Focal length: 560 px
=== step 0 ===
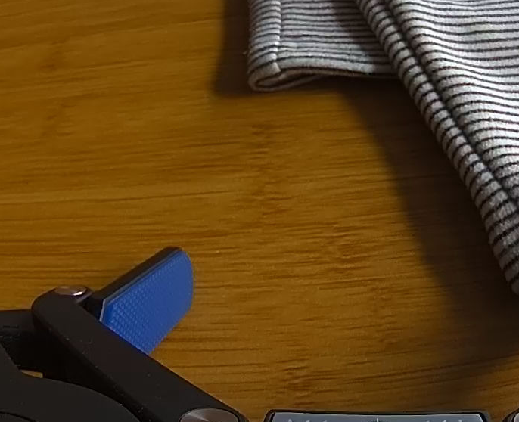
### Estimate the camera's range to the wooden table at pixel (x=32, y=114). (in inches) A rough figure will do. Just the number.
8

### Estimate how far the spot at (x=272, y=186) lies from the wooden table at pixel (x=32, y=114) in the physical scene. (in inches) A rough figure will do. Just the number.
4

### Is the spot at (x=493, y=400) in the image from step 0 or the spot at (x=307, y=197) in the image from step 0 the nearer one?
spot at (x=493, y=400) in the image from step 0

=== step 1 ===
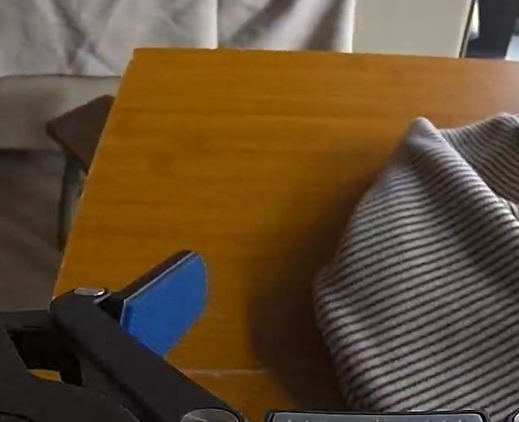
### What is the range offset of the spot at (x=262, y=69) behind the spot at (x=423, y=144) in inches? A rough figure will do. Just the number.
5

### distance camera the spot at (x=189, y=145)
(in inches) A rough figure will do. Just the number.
13

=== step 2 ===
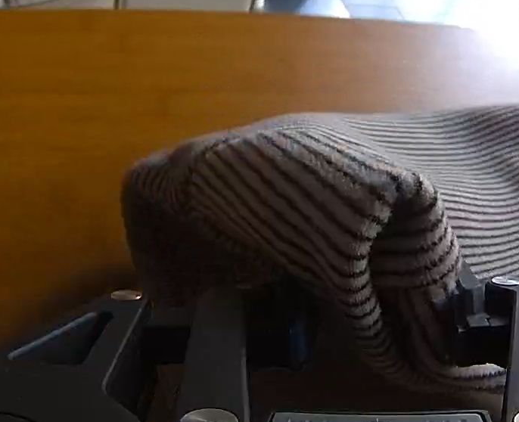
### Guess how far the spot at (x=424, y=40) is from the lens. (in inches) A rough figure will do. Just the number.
16

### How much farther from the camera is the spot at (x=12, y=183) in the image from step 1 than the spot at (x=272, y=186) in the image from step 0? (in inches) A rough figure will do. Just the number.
34

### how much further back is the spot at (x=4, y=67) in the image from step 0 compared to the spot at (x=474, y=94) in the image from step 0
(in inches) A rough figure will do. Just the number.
3

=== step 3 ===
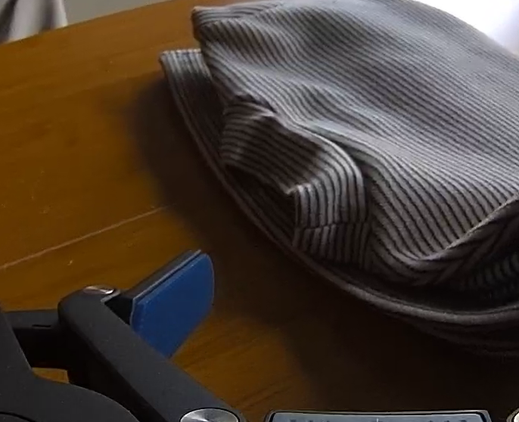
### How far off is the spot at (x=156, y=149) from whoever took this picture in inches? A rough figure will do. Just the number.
12

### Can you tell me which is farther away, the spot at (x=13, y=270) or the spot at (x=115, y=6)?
spot at (x=115, y=6)

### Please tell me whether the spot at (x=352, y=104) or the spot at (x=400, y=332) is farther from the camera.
spot at (x=352, y=104)

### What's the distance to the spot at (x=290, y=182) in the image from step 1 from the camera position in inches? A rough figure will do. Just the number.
12

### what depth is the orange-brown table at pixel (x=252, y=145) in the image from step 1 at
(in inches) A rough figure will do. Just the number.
13

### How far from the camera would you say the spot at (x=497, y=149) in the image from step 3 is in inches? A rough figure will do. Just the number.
9

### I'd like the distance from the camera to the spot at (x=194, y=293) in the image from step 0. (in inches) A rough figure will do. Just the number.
6

